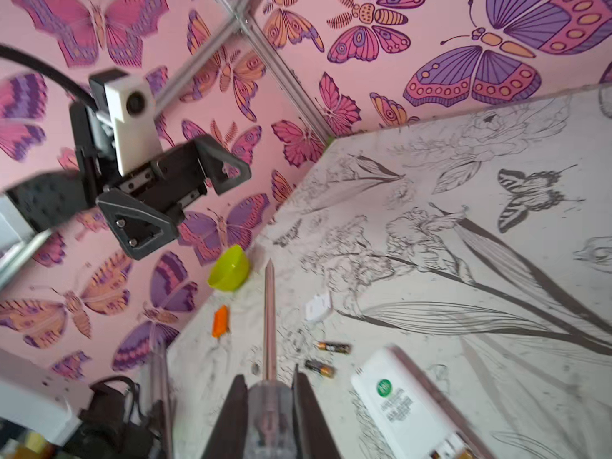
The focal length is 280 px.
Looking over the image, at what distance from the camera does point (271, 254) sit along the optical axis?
2.071 feet

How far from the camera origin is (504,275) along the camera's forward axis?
30.2 cm

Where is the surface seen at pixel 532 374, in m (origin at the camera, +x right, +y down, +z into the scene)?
(0.172, 0.105, 0.243)

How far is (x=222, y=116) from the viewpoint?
2.378 feet

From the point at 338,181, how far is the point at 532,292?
0.411 metres

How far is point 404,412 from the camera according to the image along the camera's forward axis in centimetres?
26.0

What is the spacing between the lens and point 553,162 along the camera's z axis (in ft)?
1.140

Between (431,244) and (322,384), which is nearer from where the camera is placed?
(322,384)

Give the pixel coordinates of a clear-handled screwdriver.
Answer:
[269, 316]

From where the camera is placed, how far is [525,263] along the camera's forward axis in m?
0.298

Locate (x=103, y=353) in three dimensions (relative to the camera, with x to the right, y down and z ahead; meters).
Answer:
(-0.523, 0.301, 0.662)

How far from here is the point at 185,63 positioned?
64.1 centimetres

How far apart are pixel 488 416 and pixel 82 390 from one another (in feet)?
1.683

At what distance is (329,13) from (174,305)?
740 mm

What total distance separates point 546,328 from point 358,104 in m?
0.581

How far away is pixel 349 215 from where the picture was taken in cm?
53.2

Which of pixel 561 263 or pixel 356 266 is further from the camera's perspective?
pixel 356 266

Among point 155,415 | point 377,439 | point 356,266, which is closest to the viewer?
point 377,439
